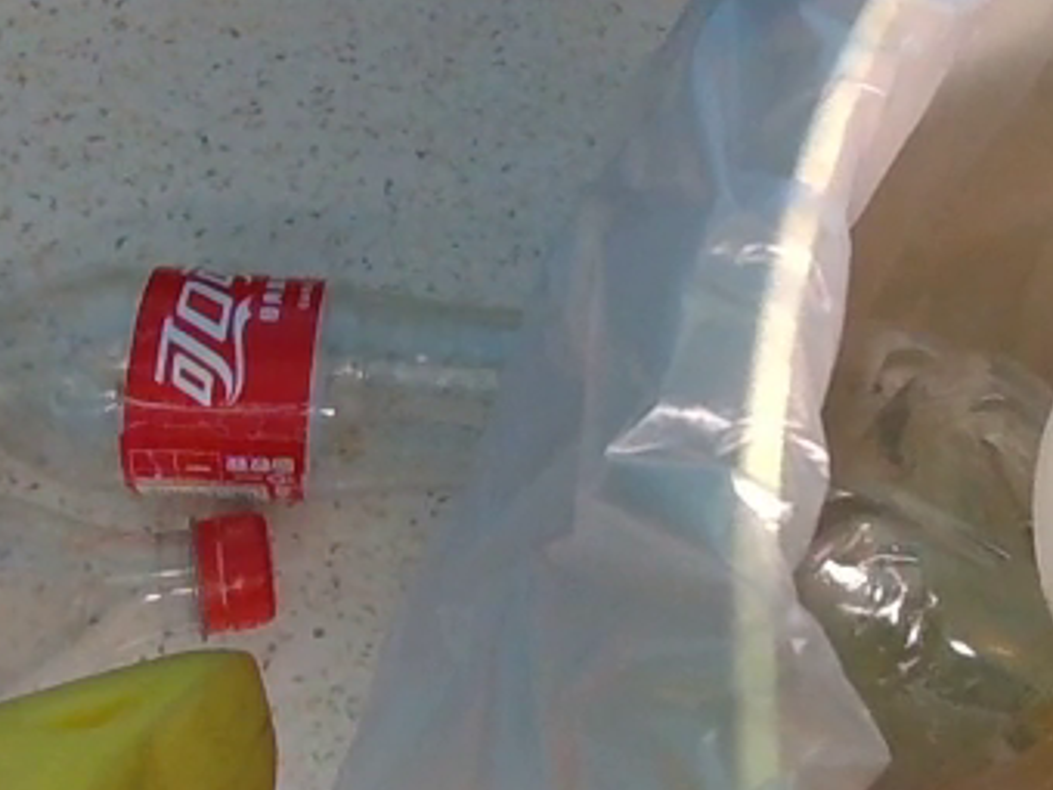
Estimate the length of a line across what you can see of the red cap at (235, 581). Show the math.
Real span: about 2.9 cm
Endpoints: (230, 517), (240, 631)
Apparent span = sqrt((240 - 230)^2 + (631 - 517)^2) = 114 px
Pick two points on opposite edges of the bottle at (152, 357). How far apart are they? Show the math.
Real span: about 5.7 cm
Endpoints: (143, 488), (158, 271)
Apparent span = sqrt((158 - 143)^2 + (488 - 271)^2) = 218 px
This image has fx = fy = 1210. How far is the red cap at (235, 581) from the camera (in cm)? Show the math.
Depth = focal length * real span / apparent span = 1210 * 2.9 / 114 = 30.8 cm
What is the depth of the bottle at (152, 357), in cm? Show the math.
Depth = focal length * real span / apparent span = 1210 * 5.7 / 218 = 31.6 cm
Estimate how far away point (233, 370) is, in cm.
31.0
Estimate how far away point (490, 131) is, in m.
0.436
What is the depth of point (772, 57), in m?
0.109
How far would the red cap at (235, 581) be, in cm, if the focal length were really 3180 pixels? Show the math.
Depth = focal length * real span / apparent span = 3180 * 2.9 / 114 = 80.9 cm
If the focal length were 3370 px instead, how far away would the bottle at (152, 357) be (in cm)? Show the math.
Depth = focal length * real span / apparent span = 3370 * 5.7 / 218 = 88.1 cm
